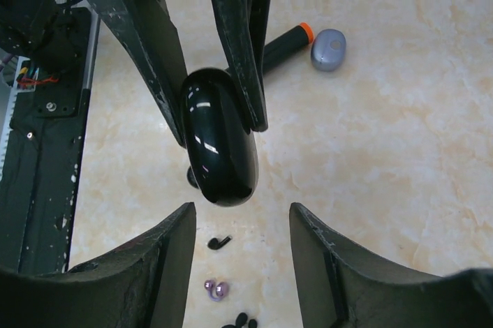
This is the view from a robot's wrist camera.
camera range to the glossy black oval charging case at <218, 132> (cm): 10
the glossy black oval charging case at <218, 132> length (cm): 5
